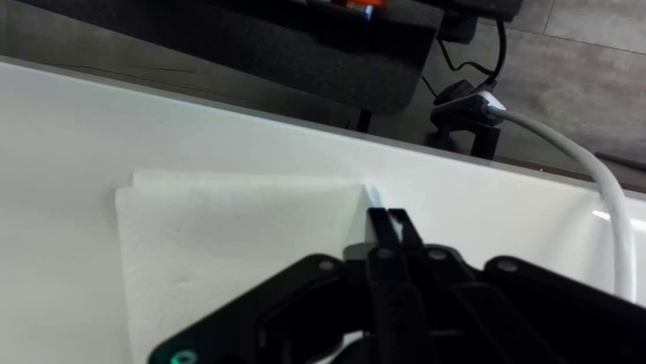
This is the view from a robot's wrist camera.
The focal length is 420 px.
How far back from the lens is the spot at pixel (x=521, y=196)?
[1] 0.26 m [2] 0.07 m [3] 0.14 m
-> 1
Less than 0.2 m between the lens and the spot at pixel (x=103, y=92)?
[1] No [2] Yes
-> 1
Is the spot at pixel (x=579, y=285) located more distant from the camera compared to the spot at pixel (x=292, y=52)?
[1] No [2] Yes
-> 1
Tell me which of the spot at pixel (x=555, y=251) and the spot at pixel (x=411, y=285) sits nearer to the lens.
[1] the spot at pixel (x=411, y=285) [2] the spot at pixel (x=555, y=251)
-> 1
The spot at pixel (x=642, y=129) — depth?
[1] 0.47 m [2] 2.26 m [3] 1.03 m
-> 3
